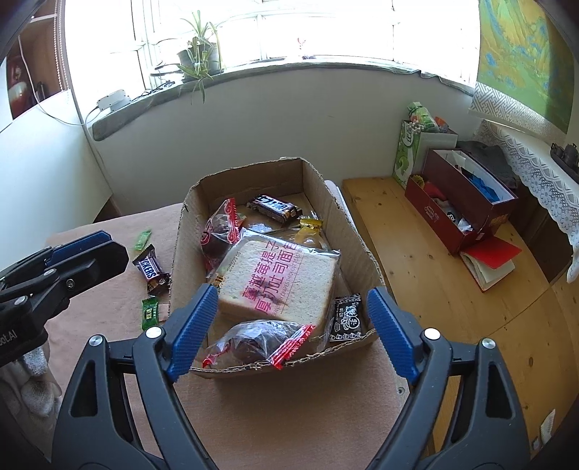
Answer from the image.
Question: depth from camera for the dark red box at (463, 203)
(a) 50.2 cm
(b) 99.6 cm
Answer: a

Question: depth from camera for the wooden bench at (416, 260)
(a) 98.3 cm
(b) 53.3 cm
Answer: b

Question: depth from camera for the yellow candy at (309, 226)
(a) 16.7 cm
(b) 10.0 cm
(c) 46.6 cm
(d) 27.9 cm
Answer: d

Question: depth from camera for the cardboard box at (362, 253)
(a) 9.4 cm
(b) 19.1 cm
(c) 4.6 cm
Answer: b

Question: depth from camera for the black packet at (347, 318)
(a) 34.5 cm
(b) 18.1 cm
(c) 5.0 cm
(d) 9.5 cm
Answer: b

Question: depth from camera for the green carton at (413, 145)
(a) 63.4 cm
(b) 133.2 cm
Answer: a

